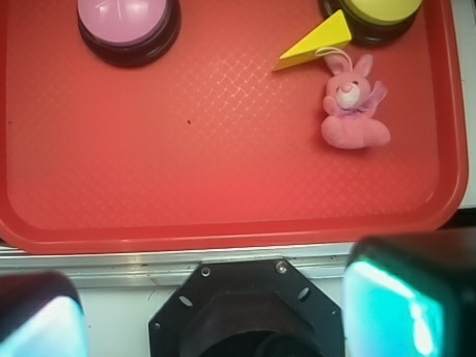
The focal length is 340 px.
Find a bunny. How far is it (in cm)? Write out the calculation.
Pixel: (351, 128)
Endpoints: (323, 99), (383, 95)
Apparent size = √((383 − 323)² + (99 − 95)²) = 60 px
True size ≈ 4.8 cm
Distance = focal length × true size / apparent size = 340 × 4.8 / 60 = 27.2 cm
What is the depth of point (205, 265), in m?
0.283
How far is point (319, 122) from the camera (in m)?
0.298
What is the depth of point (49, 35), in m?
0.300
